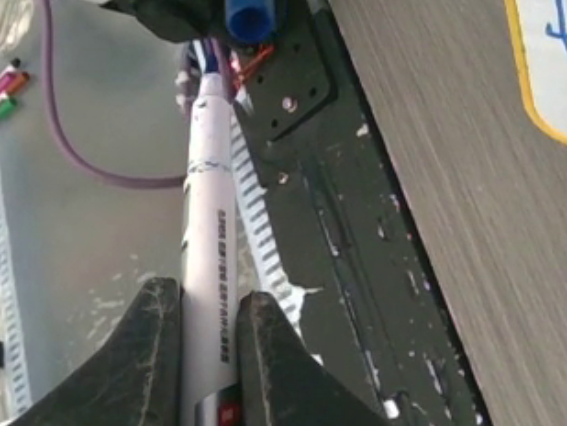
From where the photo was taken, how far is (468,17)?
0.485m

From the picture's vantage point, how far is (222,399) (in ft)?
0.373

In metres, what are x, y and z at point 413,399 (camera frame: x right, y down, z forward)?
(0.077, 0.111, 0.479)

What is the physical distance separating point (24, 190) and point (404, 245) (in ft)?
1.641

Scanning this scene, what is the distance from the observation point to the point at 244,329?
0.121m

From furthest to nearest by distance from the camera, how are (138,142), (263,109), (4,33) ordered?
1. (4,33)
2. (138,142)
3. (263,109)

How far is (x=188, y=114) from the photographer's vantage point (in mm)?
661

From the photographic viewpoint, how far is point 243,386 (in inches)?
4.53

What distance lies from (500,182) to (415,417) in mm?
146

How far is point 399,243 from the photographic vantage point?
500 mm

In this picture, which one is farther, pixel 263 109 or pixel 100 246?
pixel 100 246

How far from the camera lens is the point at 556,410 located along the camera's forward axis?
1.379 ft

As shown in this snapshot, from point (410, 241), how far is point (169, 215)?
240 millimetres

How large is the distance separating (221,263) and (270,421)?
0.056 meters

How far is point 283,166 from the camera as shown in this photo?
57.4 centimetres

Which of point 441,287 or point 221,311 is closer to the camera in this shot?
point 221,311

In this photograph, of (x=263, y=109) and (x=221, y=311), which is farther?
(x=263, y=109)

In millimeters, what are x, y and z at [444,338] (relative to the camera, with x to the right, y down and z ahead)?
(93, 73, 470)

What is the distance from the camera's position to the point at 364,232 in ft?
1.702

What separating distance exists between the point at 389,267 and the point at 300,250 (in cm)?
7.5

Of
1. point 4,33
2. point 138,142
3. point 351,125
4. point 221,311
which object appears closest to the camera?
point 221,311

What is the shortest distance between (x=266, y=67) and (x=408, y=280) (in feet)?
0.661

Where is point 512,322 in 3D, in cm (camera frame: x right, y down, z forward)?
(12.5, 6.0, 44.3)
